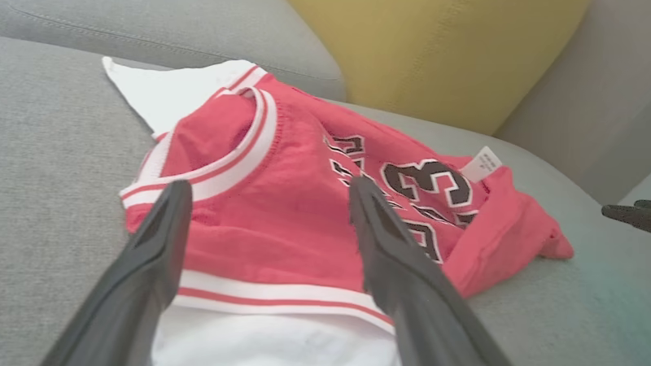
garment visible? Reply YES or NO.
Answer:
YES.
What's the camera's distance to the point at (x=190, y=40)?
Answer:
52.6 cm.
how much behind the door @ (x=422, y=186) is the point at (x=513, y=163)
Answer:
Not in this picture.
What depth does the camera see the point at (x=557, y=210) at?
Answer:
50.9 cm.
